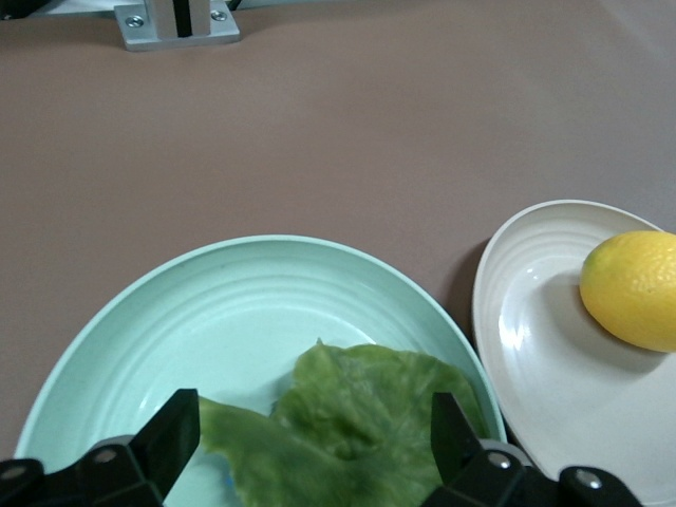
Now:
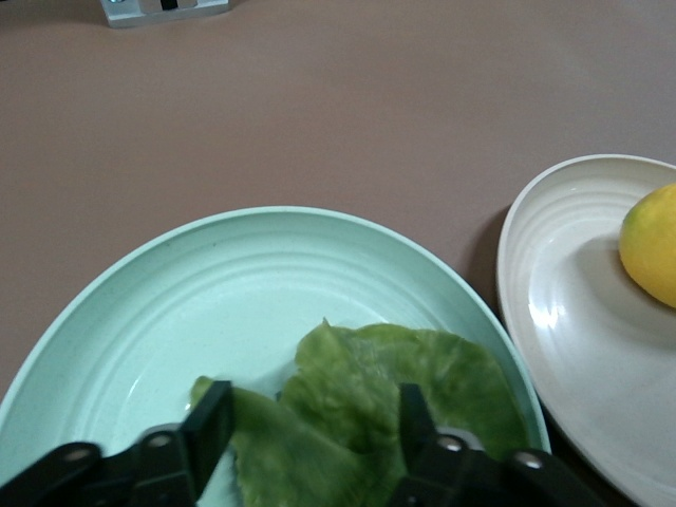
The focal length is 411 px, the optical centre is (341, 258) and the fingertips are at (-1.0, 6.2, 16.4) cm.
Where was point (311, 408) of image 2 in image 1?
[304, 419]
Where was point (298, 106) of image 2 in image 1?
[300, 136]
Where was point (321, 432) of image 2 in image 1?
[312, 441]
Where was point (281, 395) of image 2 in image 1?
[277, 406]
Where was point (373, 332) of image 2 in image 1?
[361, 351]
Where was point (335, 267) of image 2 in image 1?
[330, 291]
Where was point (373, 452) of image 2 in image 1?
[356, 459]
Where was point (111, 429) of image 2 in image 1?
[125, 430]
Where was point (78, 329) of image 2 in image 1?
[100, 339]
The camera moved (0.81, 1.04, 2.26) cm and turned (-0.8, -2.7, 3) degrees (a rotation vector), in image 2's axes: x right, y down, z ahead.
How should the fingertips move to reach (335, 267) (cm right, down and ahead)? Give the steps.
In image 1: (330, 291)
Lens distortion: small
Corrected for the turn = (330, 291) rotated by (0.8, 2.7, -3) degrees = (351, 285)
Parallax in y = 285 - 267 = 18 px
Pixels from centre = 285 - 258 = 27 px
Depth = (focal length × move down - pixels from centre × move ahead) / parallax = (411 × 1.04 - 27 × 2.26) / 18 = (427.44 - 61.02) / 18 = 366.42 / 18 = 20.4 cm
Right of the camera = (x - centre x) × depth / focal length = (335 - 341) × 20.4 / 411 = -0.3 cm
Down from the camera = (y - centre y) × depth / focal length = (267 - 258) × 20.4 / 411 = 0.4 cm
From the fingertips = (right, down, depth) - fingertips = (-0.3, 0.4, 20.4) - (-1.0, 6.2, 16.4) = (0.7, -5.8, 4.0) cm
Between the fingers? no
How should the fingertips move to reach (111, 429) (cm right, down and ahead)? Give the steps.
In image 1: (125, 430)
Lens distortion: small
Corrected for the turn = (125, 430) rotated by (0.8, 2.7, -3) degrees = (159, 430)
Parallax in x = 159 - 111 = 48 px
Pixels from centre = 159 - 341 = -182 px
Depth = (focal length × move right - pixels from centre × move ahead) / parallax = (411 × 0.81 - (-182) × 2.26) / 48 = (332.91 - (-411.32)) / 48 = 744.23 / 48 = 15.5 cm
Right of the camera = (x - centre x) × depth / focal length = (111 - 341) × 15.5 / 411 = -8.7 cm
Down from the camera = (y - centre y) × depth / focal length = (429 - 258) × 15.5 / 411 = 6.4 cm
From the fingertips = (right, down, depth) - fingertips = (-8.7, 6.4, 15.5) - (-1.0, 6.2, 16.4) = (-7.7, 0.2, -0.9) cm
Between the fingers? no
